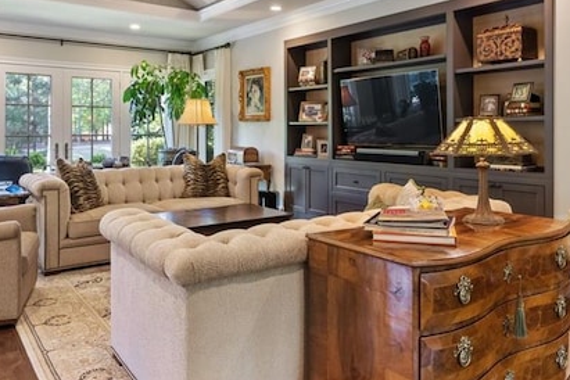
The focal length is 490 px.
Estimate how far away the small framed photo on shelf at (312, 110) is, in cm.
625.6
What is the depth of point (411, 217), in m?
1.831
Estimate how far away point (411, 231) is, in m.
1.791
